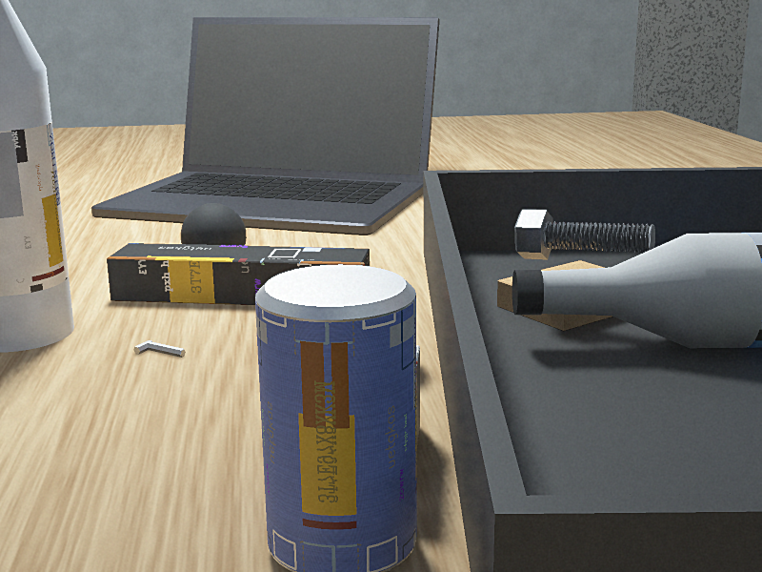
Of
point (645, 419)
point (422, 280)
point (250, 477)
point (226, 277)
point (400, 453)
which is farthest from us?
point (422, 280)

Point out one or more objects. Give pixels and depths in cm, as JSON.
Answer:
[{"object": "laptop", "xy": [300, 124], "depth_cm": 120.4}, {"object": "bolt", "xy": [551, 234], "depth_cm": 69.6}]

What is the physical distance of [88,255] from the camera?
920 mm

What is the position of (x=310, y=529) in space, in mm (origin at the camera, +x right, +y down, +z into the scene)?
(-29, 100, 408)

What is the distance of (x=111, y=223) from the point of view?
103.8 centimetres

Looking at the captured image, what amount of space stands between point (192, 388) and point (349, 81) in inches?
25.63

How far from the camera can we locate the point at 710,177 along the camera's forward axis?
2.910ft

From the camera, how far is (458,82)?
3902 millimetres

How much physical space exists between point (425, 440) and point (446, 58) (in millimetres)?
3460

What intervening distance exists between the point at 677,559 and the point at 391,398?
0.12 metres

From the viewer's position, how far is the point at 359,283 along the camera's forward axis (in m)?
0.41

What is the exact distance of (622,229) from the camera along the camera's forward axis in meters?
0.68

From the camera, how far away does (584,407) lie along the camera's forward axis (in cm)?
57.7

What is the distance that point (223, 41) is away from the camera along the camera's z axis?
123.5 cm

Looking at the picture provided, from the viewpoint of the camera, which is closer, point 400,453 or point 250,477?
point 400,453

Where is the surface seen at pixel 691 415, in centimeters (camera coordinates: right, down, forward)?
(17.6, 7.3, 56.5)

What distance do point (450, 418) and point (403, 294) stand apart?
171 millimetres

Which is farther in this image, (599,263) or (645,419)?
(599,263)
